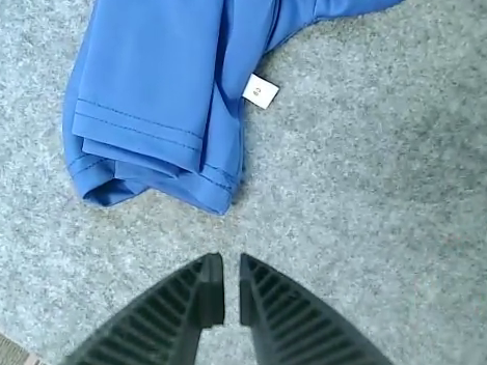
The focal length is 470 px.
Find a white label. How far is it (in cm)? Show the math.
Location: (260, 91)
Endpoints: (246, 85), (273, 99)
Size in pixels = √((273 − 246)² + (99 − 85)²) = 30 px
True size ≈ 1.3 cm
Depth = focal length × true size / size in pixels = 470 × 1.3 / 30 = 20.4 cm
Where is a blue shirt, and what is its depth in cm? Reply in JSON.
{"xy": [188, 12], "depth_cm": 19.0}
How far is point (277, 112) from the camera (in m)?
0.21
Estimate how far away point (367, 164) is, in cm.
21.5
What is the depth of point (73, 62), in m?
0.21
